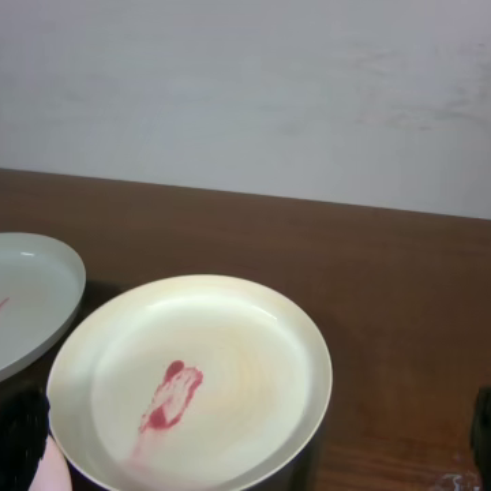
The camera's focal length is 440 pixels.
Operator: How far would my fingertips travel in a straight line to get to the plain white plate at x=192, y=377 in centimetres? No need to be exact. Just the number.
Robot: 23
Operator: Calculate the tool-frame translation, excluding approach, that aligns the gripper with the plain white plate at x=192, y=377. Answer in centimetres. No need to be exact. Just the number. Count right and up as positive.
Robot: [-5, -14]
